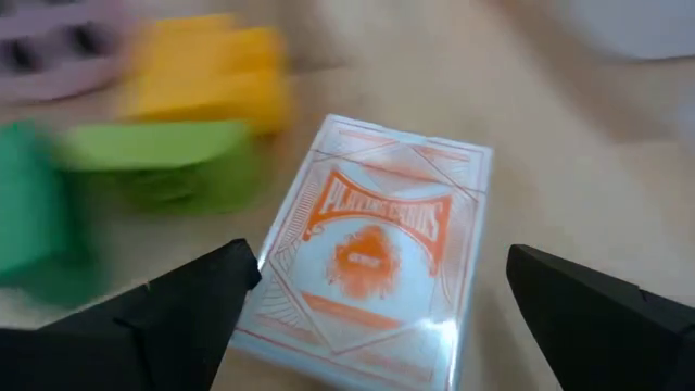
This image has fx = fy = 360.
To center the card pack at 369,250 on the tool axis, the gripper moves 0.4 centimeters to the left and 0.2 centimeters up.
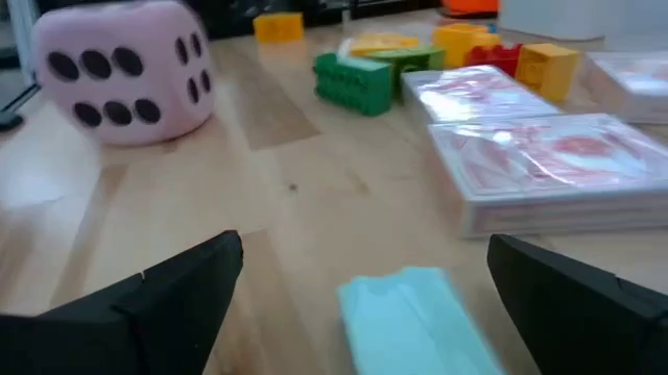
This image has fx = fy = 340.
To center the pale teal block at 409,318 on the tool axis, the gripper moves 1.1 centimeters to the right and 1.2 centimeters down.
